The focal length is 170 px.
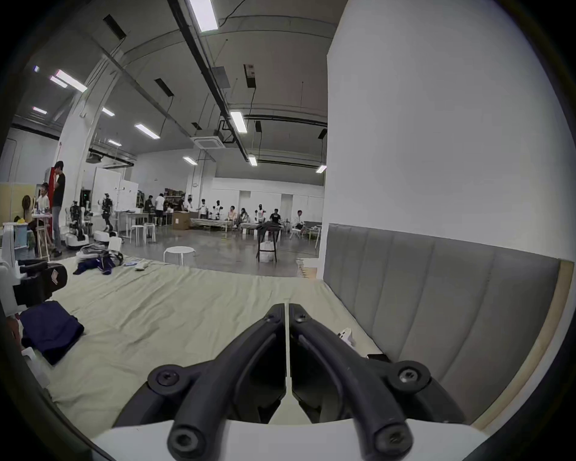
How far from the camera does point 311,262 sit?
3.42 m

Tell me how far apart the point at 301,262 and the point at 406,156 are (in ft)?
10.09

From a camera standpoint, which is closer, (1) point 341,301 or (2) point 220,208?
(1) point 341,301

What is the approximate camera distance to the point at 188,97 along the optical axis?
439.0 centimetres

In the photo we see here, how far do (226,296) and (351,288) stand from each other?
0.57 meters

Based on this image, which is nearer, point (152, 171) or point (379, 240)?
point (379, 240)

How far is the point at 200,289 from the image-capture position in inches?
29.45

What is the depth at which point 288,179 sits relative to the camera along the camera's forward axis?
24.358 feet

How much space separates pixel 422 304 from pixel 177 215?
7.90 meters

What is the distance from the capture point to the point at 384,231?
52.5cm

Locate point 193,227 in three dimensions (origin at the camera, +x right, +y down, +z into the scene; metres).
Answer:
(-4.204, -0.149, 6.967)

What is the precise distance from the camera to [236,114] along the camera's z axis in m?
3.63

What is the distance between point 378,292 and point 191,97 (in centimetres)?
750.1

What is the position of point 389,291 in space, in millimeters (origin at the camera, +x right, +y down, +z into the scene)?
(304, 183, 436)

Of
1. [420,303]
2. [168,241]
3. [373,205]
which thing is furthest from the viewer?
[168,241]

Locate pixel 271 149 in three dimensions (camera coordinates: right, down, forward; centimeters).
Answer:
(-83.4, -398.1, 787.0)

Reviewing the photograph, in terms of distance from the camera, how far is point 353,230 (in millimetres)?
746

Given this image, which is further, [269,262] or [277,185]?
[277,185]

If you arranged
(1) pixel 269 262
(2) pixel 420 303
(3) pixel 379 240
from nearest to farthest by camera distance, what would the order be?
(2) pixel 420 303
(3) pixel 379 240
(1) pixel 269 262

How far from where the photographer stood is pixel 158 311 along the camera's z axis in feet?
1.58

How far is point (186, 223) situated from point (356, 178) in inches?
297.42

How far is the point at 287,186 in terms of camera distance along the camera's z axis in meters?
7.34

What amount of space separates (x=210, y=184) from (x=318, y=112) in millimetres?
5507
